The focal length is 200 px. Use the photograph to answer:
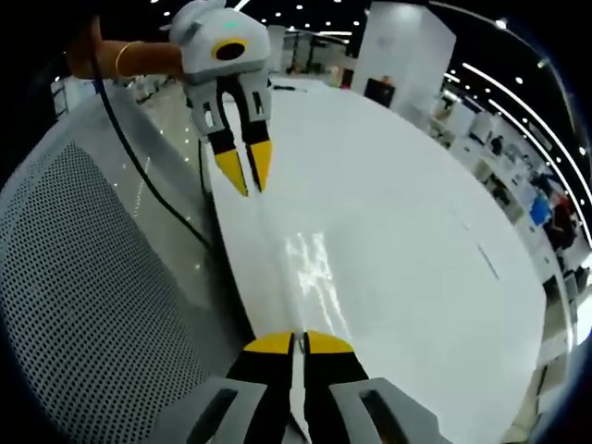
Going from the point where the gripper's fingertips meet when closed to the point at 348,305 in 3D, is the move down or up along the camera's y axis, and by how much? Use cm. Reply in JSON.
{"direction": "down", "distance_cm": 3.9}

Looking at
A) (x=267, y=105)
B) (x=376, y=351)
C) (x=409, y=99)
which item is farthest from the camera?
(x=409, y=99)

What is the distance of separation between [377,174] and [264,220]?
0.32 metres

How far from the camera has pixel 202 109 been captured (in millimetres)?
140

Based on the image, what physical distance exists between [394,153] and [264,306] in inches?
24.70

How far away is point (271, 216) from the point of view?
318 millimetres

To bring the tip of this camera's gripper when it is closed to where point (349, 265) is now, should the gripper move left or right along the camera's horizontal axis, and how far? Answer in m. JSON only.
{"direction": "right", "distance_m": 0.067}

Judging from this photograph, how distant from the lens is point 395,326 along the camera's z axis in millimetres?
231

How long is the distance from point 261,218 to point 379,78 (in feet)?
8.84

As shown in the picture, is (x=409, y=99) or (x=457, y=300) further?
(x=409, y=99)

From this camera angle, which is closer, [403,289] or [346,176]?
[403,289]

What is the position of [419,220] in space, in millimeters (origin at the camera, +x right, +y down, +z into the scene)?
(273, -32, 374)

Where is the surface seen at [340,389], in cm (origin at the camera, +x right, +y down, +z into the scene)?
(1.5, 5.2, 4.9)

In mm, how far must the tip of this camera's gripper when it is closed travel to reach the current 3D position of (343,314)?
129

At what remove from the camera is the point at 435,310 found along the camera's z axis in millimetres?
250

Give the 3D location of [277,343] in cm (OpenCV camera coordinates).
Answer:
(-1.0, 5.5, 8.8)

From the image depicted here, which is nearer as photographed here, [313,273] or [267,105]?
[267,105]

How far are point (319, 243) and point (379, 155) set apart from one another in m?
0.41

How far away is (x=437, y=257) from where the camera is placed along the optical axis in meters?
0.32

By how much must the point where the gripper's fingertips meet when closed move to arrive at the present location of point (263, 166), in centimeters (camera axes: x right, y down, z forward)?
(-4.4, -12.1, 5.0)

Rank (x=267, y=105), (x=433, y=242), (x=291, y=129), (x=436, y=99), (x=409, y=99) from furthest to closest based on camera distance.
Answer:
1. (x=409, y=99)
2. (x=436, y=99)
3. (x=291, y=129)
4. (x=433, y=242)
5. (x=267, y=105)

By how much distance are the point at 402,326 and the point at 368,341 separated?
62 mm

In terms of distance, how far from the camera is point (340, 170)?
432 mm

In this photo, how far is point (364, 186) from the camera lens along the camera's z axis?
0.41m

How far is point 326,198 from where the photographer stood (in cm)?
36.3

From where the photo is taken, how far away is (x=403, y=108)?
75.68 inches

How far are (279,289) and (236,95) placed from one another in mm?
235
